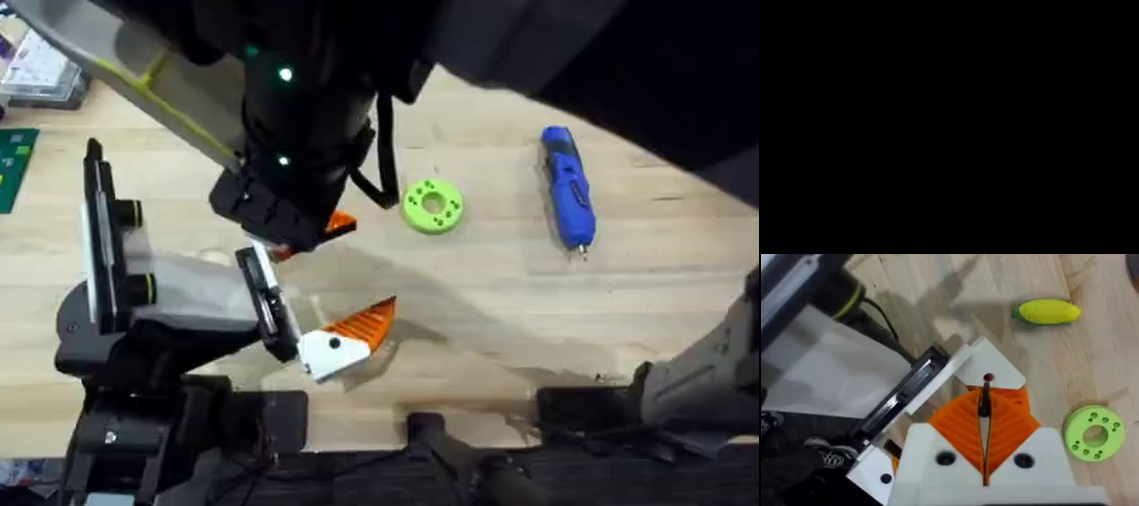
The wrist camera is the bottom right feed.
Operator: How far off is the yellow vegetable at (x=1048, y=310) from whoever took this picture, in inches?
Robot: 13.5 inches
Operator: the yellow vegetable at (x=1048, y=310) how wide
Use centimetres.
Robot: 3.3 centimetres
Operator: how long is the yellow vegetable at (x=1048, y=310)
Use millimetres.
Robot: 90 millimetres
